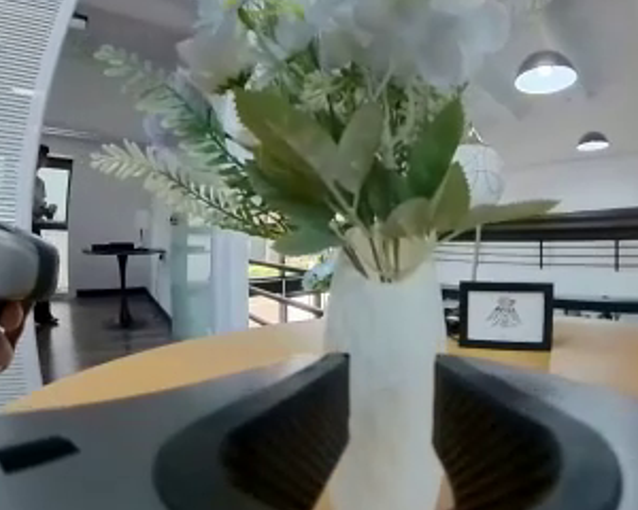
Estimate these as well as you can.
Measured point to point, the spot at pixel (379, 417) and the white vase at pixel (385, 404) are 0.8 cm apart.
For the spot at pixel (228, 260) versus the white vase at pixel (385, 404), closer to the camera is the white vase at pixel (385, 404).
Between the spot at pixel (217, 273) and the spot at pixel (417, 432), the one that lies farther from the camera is the spot at pixel (217, 273).
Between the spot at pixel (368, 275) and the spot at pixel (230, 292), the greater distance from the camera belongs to the spot at pixel (230, 292).
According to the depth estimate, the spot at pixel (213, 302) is 162.4 cm from the camera.
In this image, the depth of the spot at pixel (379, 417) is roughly 16.1 cm.
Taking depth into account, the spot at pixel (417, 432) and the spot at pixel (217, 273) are 154.3 cm apart.
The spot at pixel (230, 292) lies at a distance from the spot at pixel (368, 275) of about 155.3 cm.
